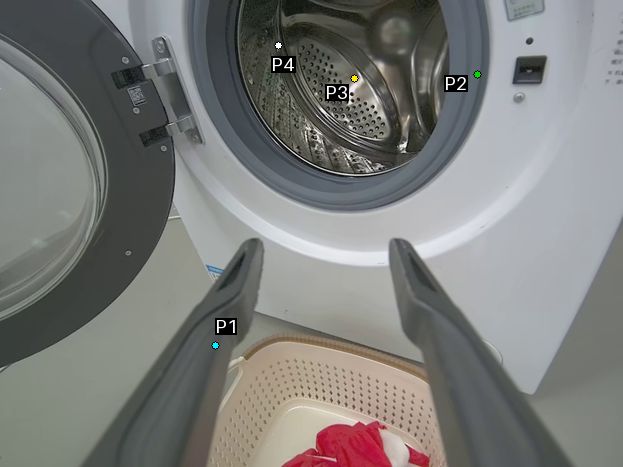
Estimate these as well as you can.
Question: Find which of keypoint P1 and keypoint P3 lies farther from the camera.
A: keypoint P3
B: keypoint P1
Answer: A

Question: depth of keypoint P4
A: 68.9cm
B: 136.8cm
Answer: A

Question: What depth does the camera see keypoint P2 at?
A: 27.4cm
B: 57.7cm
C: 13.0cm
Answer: A

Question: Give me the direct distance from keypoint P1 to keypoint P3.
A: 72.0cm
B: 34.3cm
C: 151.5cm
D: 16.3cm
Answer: A

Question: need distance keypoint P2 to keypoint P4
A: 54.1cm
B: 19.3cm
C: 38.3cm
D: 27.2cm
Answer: A

